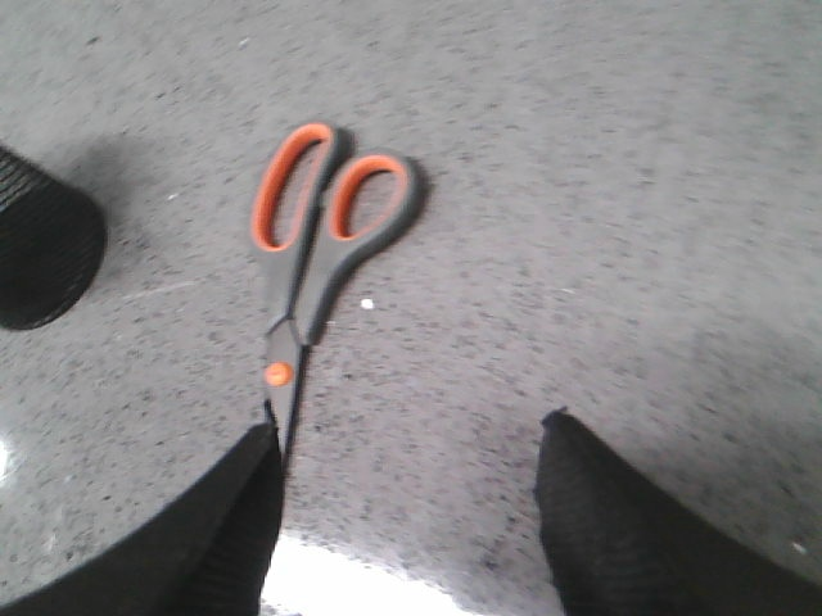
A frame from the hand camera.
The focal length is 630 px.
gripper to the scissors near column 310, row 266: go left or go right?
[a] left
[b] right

[a] left

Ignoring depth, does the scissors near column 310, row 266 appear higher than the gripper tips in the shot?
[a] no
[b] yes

[b] yes

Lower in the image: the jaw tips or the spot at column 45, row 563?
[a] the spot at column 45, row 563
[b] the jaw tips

[a] the spot at column 45, row 563

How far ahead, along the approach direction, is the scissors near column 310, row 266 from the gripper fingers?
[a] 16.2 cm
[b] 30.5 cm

[a] 16.2 cm

